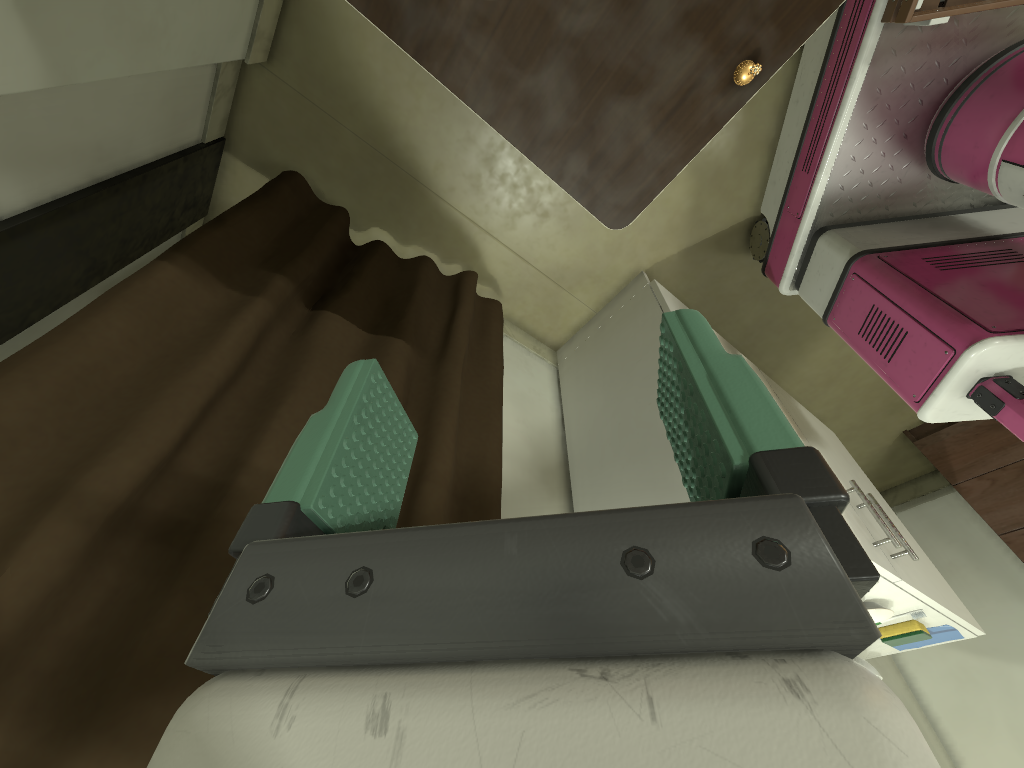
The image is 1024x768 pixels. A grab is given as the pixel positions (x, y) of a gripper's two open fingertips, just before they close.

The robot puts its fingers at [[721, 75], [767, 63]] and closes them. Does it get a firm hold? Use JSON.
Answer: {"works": true}

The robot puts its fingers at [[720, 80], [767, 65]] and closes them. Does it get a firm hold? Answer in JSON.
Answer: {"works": true}

